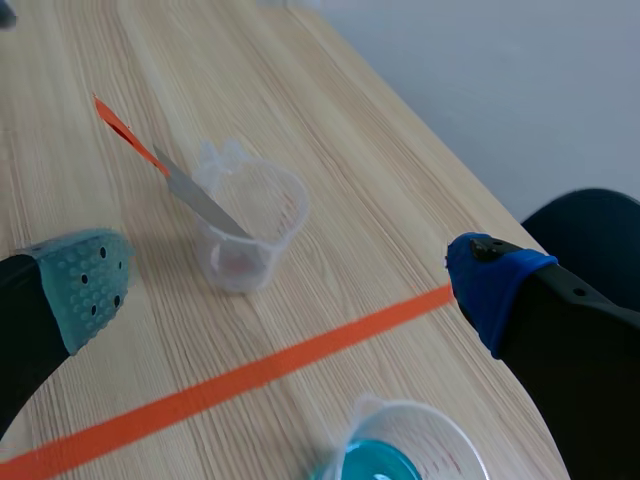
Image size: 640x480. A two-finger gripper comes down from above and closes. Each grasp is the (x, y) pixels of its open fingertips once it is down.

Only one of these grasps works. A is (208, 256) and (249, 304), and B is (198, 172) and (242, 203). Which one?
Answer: B

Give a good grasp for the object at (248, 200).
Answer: [[260, 224], [317, 259]]

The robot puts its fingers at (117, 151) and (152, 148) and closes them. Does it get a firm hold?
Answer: Yes

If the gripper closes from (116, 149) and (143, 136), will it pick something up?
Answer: Yes

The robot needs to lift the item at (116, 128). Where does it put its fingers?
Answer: [[115, 149], [146, 139]]

